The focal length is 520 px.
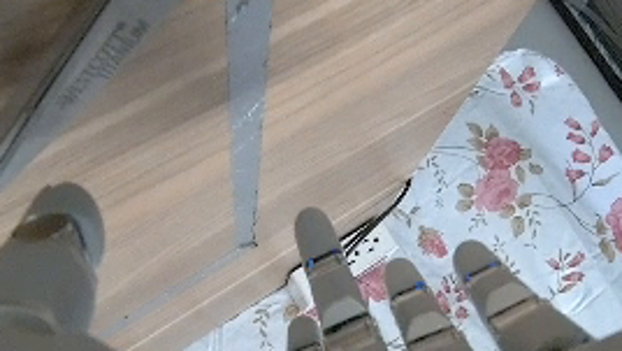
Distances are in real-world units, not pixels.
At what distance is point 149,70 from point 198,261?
0.713ft

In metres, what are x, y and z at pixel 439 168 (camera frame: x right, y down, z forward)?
(0.175, -0.004, 0.724)

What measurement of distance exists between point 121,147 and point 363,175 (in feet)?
0.92

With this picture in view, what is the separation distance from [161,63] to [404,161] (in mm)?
368

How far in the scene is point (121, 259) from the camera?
28.9 centimetres

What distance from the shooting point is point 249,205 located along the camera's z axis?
34.7 cm

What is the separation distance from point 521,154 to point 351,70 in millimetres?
524

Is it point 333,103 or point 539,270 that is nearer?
point 333,103

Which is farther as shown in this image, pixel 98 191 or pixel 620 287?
pixel 620 287

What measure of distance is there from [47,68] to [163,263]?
0.677 feet

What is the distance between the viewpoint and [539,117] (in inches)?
29.40

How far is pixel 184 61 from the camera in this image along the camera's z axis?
0.19m

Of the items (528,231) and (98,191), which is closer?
(98,191)

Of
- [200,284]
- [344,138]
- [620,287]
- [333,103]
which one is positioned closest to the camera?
[333,103]

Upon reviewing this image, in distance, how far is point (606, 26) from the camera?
1.60 meters

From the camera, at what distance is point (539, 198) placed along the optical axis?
718mm

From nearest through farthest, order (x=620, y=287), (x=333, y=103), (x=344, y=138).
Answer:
(x=333, y=103) → (x=344, y=138) → (x=620, y=287)

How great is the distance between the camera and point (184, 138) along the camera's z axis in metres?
0.23

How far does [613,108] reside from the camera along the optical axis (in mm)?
1622

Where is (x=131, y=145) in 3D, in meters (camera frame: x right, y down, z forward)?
(-0.071, -0.010, 0.208)

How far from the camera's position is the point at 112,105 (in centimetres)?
18.2

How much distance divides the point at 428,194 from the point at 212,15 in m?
0.58

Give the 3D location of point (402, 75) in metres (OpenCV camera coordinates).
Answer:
(0.055, -0.052, 0.328)
